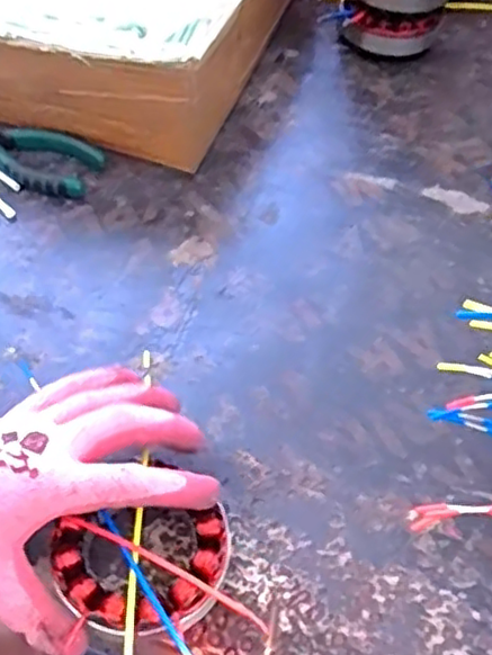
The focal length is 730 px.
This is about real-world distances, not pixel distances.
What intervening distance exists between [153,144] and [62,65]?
0.081 meters

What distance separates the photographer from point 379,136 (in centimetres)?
58.0

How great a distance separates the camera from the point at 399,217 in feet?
1.737

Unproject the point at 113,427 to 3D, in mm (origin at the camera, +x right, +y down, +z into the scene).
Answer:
(-65, 49, 350)

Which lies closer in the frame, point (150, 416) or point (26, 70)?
point (150, 416)

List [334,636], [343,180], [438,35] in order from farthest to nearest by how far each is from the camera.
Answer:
[438,35] > [343,180] > [334,636]

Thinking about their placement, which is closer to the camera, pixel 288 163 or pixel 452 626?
pixel 452 626

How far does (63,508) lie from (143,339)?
0.519ft

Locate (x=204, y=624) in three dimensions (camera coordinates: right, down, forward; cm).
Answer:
(-2.1, 14.7, 35.2)

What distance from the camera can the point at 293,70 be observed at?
632 mm

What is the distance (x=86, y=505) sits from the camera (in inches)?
12.69

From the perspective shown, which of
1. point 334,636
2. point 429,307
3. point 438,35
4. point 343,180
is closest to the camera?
point 334,636

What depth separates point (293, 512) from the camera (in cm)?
39.1

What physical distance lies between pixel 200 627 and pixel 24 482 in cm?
11.7

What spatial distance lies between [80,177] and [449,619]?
38.5 cm

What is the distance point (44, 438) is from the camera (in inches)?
13.11

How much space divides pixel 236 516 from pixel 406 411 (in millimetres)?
119

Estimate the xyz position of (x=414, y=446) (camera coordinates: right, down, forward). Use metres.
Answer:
(0.096, 0.068, 0.415)

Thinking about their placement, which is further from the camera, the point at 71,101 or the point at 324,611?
the point at 71,101

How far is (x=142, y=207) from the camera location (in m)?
0.525

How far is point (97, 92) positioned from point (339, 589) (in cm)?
36.4

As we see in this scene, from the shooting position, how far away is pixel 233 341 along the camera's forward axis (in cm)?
46.0

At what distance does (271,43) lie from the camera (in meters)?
0.645
